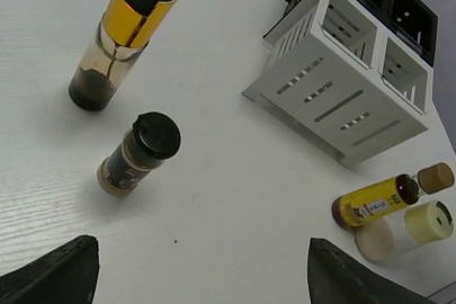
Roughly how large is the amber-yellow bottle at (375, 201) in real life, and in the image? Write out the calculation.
True span ≈ 15.4 cm
Endpoints: (333, 217), (453, 174)
Span in the image = √((453 − 333)² + (217 − 174)²) = 127 px
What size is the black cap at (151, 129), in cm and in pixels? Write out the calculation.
True span ≈ 4.0 cm
Endpoints: (139, 116), (174, 152)
Span in the image = √((174 − 139)² + (152 − 116)²) = 50 px
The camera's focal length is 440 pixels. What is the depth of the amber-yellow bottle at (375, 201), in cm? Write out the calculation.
Distance = focal length × true span / span in the image = 440 × 15.4 / 127 = 53.4 cm
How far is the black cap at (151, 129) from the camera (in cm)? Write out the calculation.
Distance = focal length × true span / span in the image = 440 × 4.0 / 50 = 35.2 cm
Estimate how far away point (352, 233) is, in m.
0.585
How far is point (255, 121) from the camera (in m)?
0.558
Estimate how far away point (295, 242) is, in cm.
53.0
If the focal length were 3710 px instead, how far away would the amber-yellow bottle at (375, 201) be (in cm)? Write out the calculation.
Distance = focal length × true span / span in the image = 3710 × 15.4 / 127 = 449.9 cm
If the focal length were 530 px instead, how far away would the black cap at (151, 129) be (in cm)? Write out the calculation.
Distance = focal length × true span / span in the image = 530 × 4.0 / 50 = 42.4 cm
